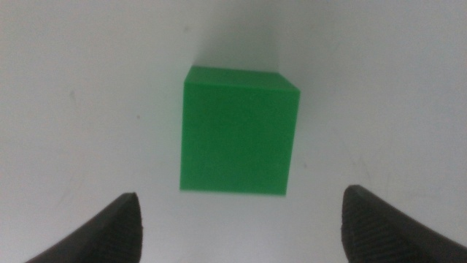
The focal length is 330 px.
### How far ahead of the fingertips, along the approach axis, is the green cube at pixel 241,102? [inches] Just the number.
1.3

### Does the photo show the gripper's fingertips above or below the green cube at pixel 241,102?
below

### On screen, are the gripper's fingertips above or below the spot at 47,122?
below

